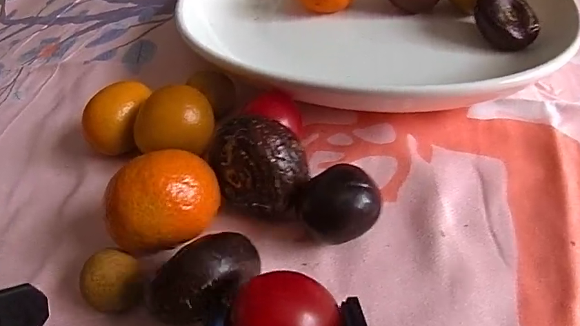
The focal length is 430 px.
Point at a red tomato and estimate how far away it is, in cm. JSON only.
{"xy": [284, 318], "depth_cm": 10.3}
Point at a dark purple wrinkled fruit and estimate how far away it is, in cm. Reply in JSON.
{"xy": [506, 19], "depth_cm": 19.9}
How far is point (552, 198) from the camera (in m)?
0.154
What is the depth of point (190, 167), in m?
0.147
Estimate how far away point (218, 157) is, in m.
0.155
